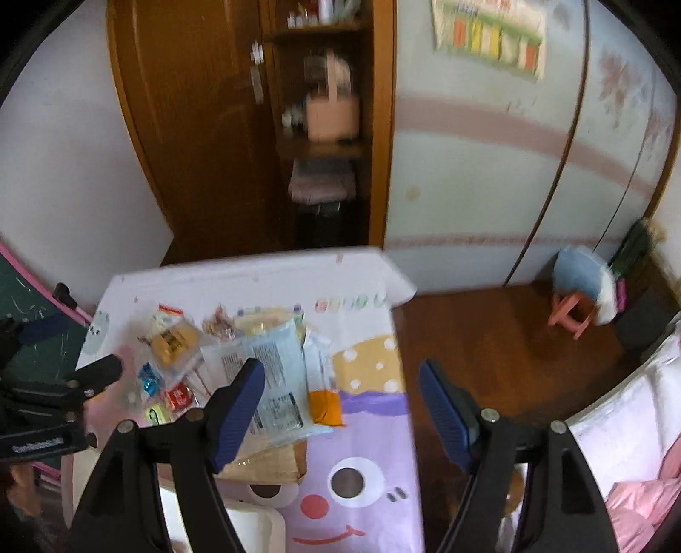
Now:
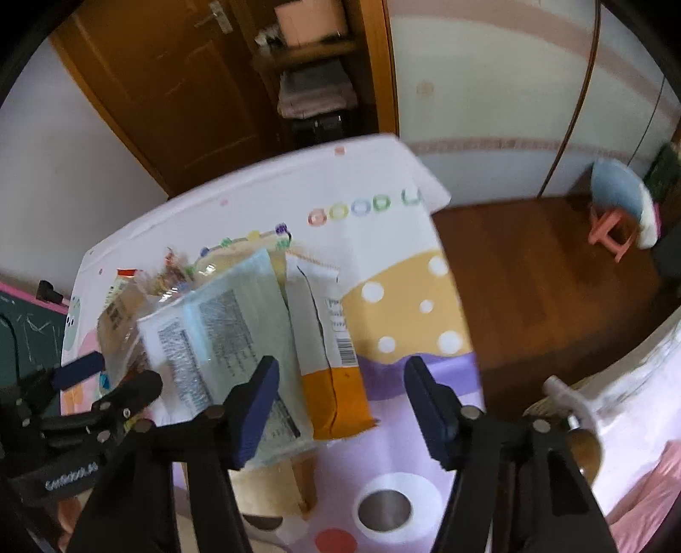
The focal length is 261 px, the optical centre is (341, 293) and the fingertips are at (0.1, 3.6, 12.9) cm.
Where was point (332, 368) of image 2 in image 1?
[325, 390]
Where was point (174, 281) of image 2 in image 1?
[222, 328]
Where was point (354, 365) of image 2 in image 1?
[336, 391]
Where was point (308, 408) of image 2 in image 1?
[310, 410]
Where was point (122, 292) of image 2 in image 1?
[174, 324]
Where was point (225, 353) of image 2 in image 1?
[267, 375]
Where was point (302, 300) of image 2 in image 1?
[312, 354]
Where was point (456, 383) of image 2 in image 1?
[392, 408]
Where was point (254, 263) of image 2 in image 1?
[288, 329]
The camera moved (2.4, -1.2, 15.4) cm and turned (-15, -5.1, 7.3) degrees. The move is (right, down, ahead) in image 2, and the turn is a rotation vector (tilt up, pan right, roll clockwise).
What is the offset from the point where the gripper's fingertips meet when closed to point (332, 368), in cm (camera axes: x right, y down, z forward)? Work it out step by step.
Same point in image 1: (325, 390)
Lens distortion: too large to triangulate
Depth by eye ≈ 15.1 cm
Right of the camera ≈ -0.5 cm
Down from the camera ≈ 4.5 cm
From the fingertips = (right, down, depth) − fingertips = (-0.5, 4.5, 15.1) − (0.1, 3.6, 12.9) = (-0.6, 0.9, 2.2) cm
Between the fingers? no
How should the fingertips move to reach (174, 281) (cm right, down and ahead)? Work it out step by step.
Same point in image 1: (222, 328)
Lens distortion: too large to triangulate
Depth by eye ≈ 21.6 cm
Right of the camera ≈ -16.2 cm
Down from the camera ≈ -1.1 cm
From the fingertips = (right, down, depth) − fingertips = (-16.2, -1.1, 21.6) − (0.1, 3.6, 12.9) = (-16.3, -4.7, 8.7) cm
Between the fingers? no
